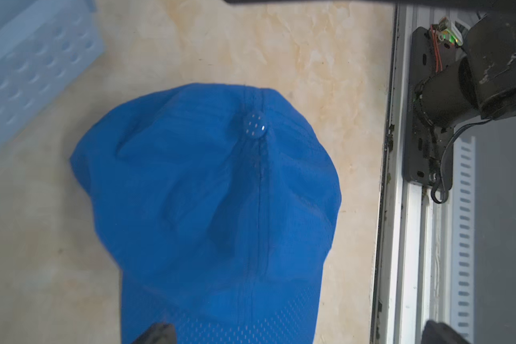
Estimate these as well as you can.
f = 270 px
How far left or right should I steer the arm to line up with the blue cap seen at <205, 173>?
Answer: 51 millimeters left.
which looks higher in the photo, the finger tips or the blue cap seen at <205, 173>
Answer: In the photo, the blue cap seen at <205, 173> appears higher than the finger tips.
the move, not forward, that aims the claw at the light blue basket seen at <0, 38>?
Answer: About 149 millimeters left and 86 millimeters up.
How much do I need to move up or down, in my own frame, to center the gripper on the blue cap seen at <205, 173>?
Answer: Move 18 millimeters up.
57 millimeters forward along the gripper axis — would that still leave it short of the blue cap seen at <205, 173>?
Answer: yes
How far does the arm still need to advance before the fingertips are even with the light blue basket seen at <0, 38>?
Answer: Close to 91 millimeters.
